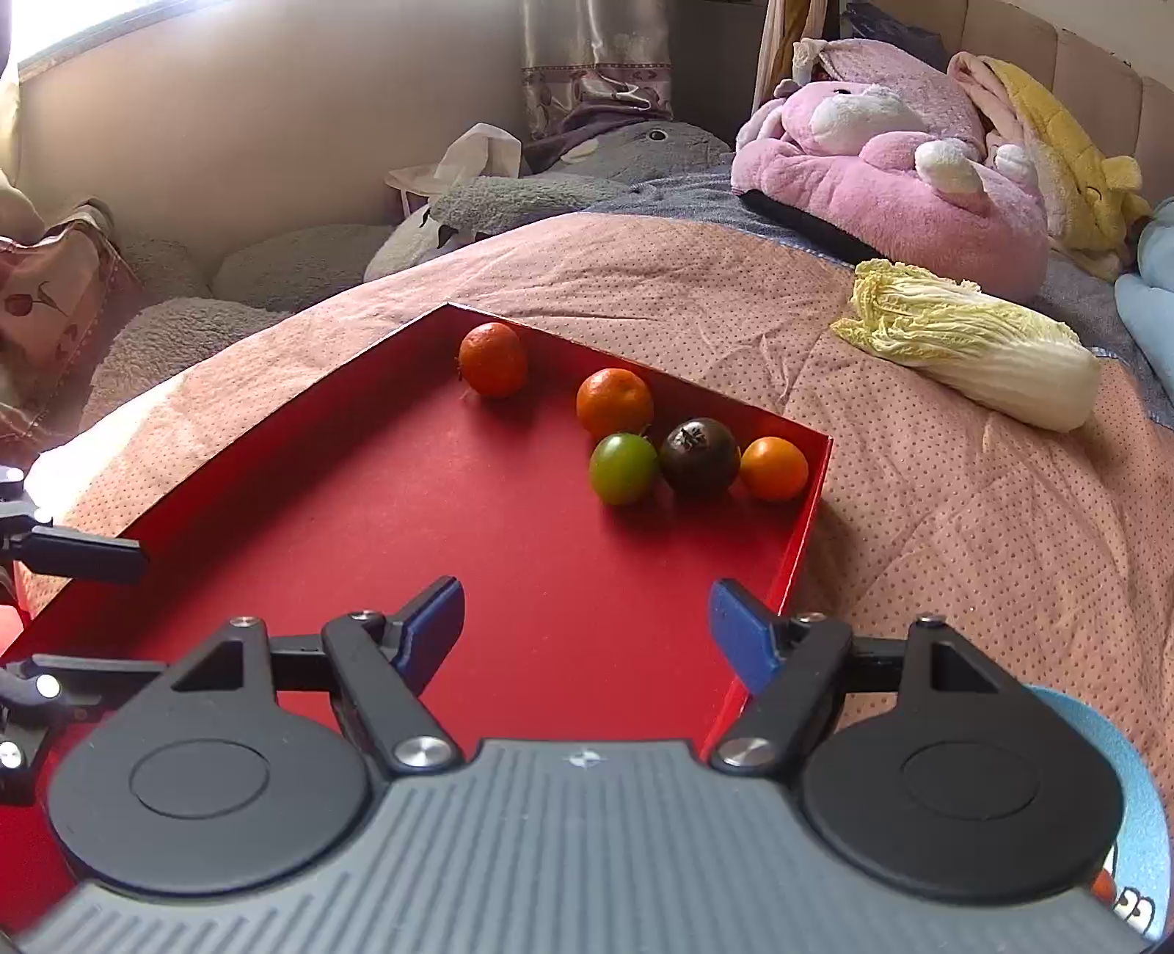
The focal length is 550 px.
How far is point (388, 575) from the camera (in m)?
0.216
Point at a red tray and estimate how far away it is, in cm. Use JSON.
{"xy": [385, 481], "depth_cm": 25.5}
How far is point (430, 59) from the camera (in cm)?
105.1
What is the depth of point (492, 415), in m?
0.293
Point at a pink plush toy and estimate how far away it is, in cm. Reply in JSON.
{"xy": [845, 153], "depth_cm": 45.4}
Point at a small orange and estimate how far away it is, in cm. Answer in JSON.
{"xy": [613, 402], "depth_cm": 26.2}
